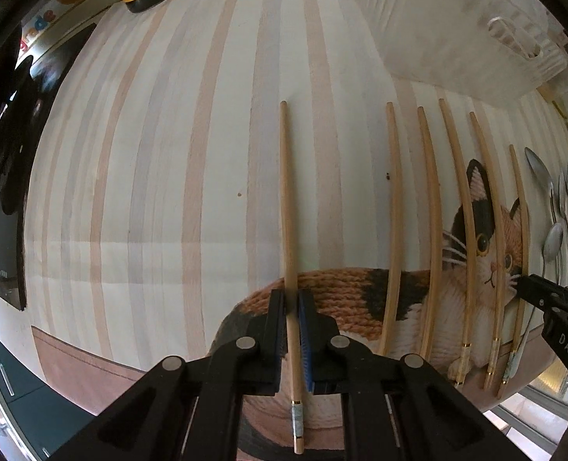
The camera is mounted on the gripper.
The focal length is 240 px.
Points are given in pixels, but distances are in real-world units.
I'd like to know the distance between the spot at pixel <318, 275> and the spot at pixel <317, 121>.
100 mm.
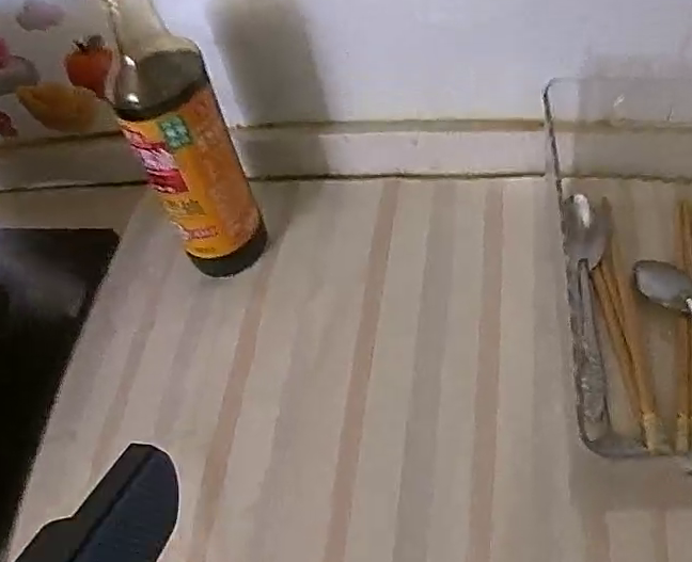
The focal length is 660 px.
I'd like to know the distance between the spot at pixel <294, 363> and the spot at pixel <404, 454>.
101 mm.
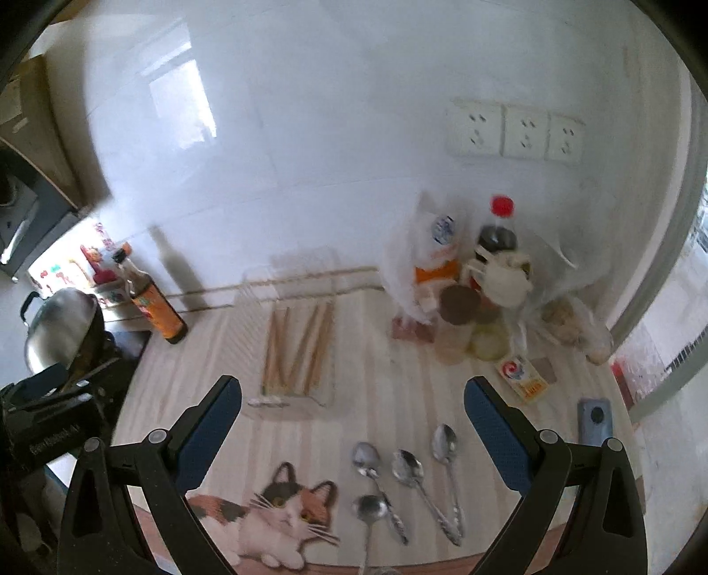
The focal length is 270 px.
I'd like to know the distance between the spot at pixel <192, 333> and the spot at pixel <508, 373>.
642 mm.
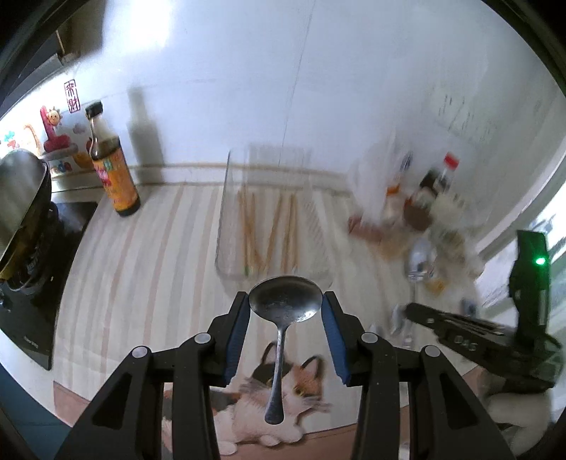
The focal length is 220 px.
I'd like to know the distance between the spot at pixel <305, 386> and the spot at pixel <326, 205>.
393 mm.
